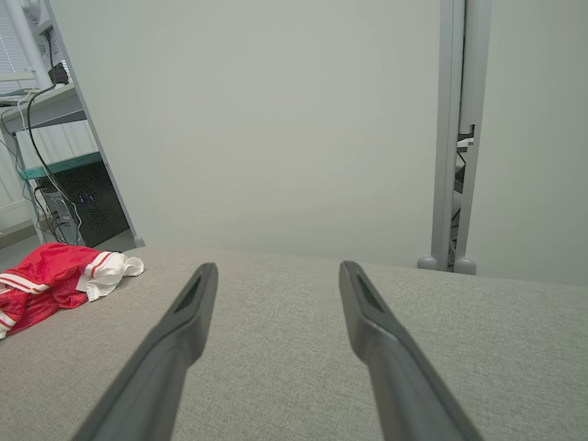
### Checking: how far is pixel (286, 226) from pixel (38, 293), in cm? Digits only.
49.6

### What's the z-distance of pixel (348, 232) from the camera, in cm? Digits only.
68.4

### which one closer to camera, pixel (113, 88) or pixel (581, 105)?
pixel (581, 105)

### What distance separates pixel (286, 226) from the camera, in cm? Digits only.
74.2

